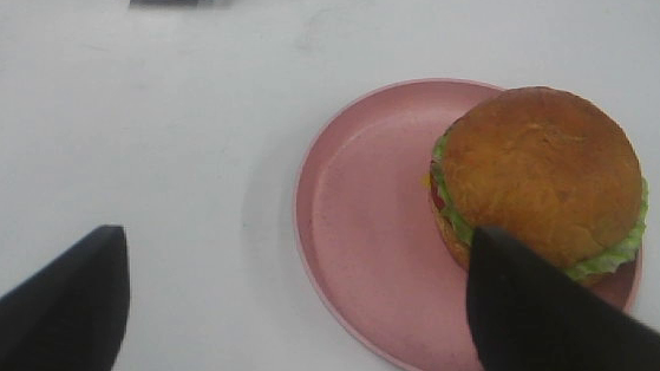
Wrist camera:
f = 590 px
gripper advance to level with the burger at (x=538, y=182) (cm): 15.9
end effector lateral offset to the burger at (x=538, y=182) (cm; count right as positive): 12.2
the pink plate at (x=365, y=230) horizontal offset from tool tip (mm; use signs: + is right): 48
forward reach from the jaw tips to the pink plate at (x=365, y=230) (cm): 23.3
